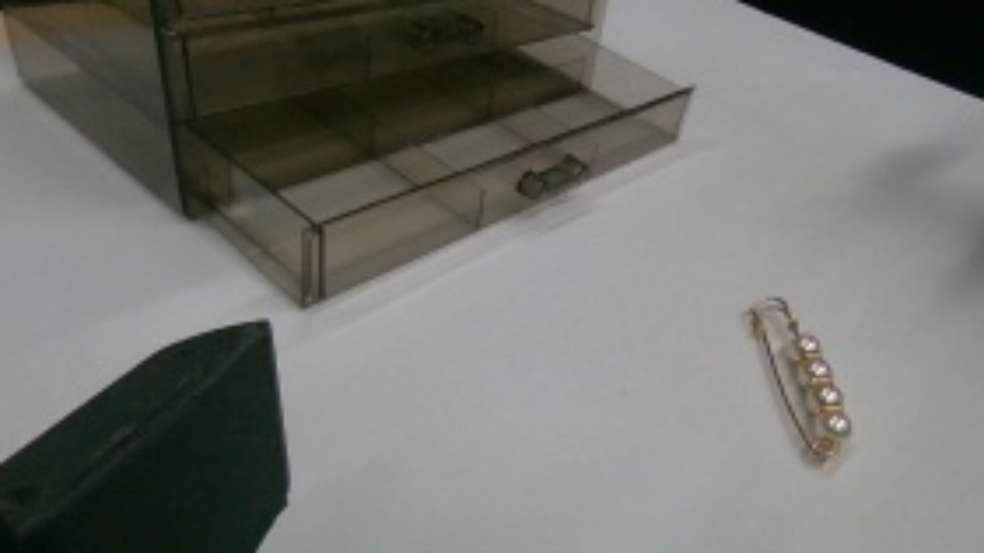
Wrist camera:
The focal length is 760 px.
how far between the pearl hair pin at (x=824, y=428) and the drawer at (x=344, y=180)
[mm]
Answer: Around 207 millimetres.
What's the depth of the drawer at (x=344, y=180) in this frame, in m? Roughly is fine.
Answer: Around 0.31 metres.
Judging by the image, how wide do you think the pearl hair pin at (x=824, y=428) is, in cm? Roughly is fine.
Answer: Around 2 centimetres.
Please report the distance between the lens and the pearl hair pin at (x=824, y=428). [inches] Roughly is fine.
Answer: Around 9 inches.
